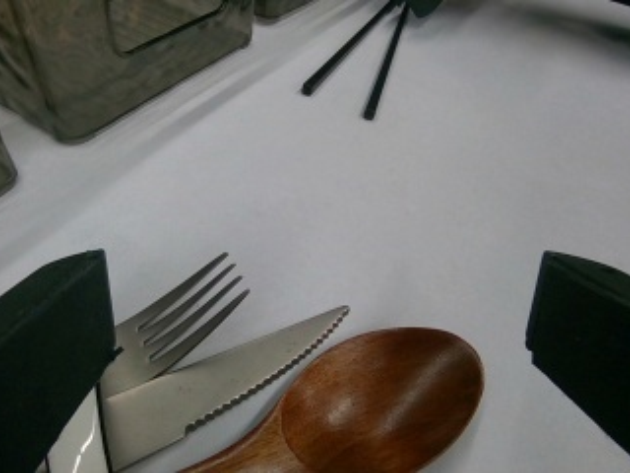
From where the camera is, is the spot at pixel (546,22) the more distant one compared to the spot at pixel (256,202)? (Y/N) Y
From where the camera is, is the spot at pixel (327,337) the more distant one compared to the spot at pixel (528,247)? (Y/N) N
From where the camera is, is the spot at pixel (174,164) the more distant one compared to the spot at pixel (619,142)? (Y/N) N
